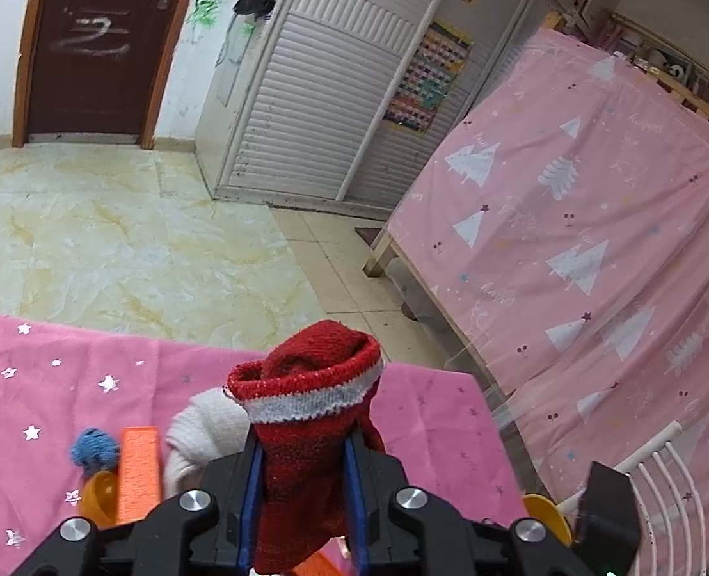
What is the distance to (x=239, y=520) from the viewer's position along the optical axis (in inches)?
2.60

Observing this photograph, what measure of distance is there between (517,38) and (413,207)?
1.48m

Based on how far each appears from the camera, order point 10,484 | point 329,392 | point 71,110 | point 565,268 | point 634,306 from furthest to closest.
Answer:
point 71,110 → point 565,268 → point 634,306 → point 10,484 → point 329,392

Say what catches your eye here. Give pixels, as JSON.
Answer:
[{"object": "white band", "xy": [309, 407]}]

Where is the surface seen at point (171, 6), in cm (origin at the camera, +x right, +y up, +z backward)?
(-90.9, 157.4, -156.1)

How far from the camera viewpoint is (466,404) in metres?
0.42

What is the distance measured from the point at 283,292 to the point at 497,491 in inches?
53.20

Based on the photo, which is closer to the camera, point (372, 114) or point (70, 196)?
point (70, 196)

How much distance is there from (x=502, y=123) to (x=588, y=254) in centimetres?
64.0

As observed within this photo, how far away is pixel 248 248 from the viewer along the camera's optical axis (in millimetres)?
1733

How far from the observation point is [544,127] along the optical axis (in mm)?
1343

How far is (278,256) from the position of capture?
1779 mm

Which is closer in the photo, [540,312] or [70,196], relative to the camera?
[540,312]

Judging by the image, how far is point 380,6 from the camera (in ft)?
5.03

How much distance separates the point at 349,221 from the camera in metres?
2.35

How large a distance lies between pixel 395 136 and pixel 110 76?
168.4 centimetres

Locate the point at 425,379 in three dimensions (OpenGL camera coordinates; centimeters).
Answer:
(7.9, -9.7, -41.4)

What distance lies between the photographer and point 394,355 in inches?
63.92
